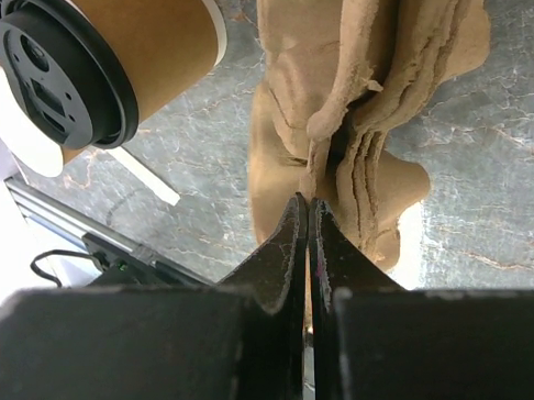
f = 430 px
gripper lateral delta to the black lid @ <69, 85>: 0.111 metres to the left
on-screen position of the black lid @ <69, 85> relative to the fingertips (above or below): above
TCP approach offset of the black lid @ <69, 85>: 0.070 metres
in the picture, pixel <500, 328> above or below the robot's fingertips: below
